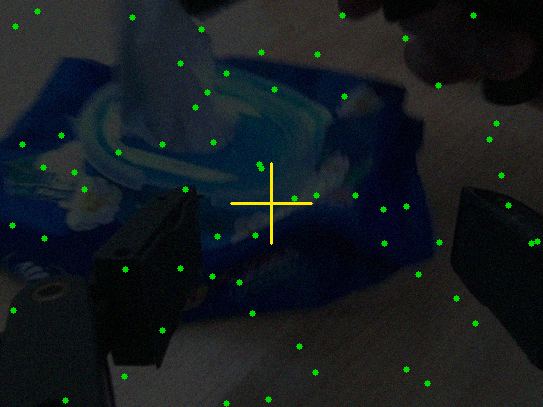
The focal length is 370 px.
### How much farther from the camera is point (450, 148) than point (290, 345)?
3.3 inches.

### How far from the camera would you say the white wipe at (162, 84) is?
5.9 inches.

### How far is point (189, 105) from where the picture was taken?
6.1 inches.

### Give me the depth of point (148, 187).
6.0 inches.

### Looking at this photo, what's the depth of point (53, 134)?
7.4 inches.

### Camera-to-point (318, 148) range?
6.3 inches.

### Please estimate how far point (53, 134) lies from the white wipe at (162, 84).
3.0 inches.

